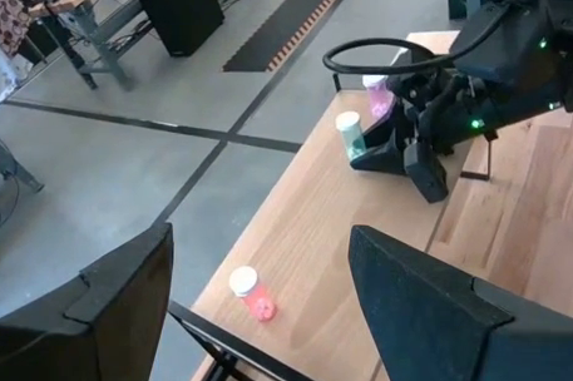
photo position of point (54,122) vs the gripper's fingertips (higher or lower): higher
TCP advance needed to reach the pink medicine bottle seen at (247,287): 210 mm
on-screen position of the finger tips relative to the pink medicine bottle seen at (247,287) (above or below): above
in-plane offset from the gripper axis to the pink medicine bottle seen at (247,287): right 3 mm, down 164 mm
